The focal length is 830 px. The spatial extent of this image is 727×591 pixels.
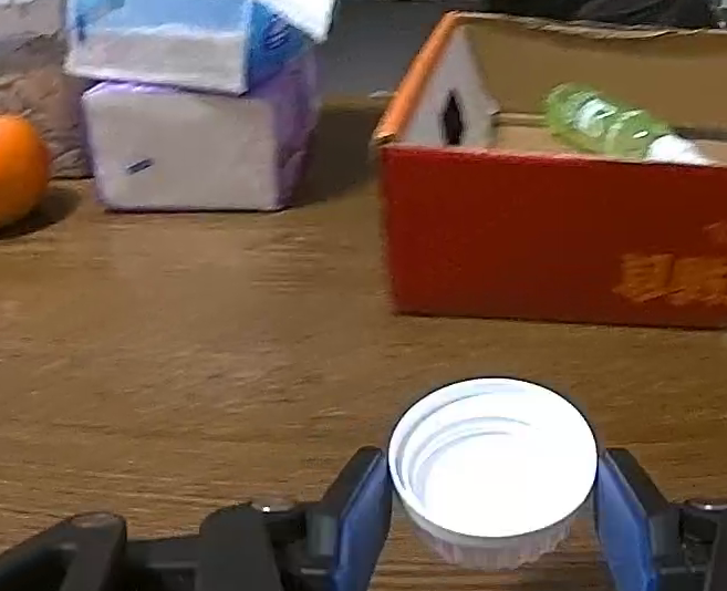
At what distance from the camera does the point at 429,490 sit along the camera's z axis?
0.15 meters

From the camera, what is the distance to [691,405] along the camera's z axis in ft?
0.85

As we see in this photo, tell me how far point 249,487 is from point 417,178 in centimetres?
11.8

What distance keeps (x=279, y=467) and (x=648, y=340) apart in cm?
14.1

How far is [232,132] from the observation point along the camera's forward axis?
0.38 m

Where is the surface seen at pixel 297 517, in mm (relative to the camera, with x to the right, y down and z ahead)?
(-10, 30, 110)

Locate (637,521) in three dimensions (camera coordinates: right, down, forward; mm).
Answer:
(37, 32, 107)

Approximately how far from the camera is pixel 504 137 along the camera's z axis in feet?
1.54

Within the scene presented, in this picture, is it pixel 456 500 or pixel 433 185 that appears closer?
pixel 456 500

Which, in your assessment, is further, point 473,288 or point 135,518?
point 473,288

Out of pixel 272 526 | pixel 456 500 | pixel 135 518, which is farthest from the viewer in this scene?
pixel 135 518

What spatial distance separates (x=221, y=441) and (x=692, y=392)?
0.16 meters

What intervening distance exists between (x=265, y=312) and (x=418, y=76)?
0.390ft

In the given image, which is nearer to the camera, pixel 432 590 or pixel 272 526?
pixel 272 526

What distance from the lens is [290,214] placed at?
1.316 feet

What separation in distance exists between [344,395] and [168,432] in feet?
0.20

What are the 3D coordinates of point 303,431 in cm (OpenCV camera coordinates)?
(-2.0, 4.3, 26.2)

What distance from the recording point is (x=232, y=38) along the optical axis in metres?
0.36

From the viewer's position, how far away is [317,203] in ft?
1.34

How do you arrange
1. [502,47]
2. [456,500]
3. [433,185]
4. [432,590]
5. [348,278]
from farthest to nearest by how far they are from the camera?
[502,47]
[348,278]
[433,185]
[432,590]
[456,500]

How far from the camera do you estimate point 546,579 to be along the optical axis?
0.20 m

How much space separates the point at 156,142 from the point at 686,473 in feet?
0.93

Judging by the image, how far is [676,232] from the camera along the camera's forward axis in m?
0.27
